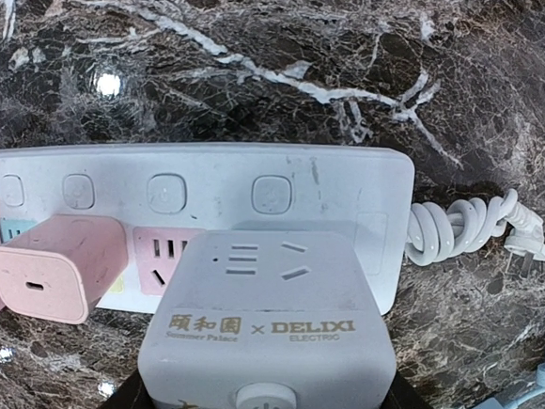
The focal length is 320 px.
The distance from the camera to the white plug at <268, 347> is 59 millimeters.
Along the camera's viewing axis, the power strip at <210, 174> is 122 millimeters out.
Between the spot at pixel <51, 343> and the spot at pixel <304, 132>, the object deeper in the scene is the spot at pixel <51, 343>.
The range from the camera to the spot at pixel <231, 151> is 121 millimeters.
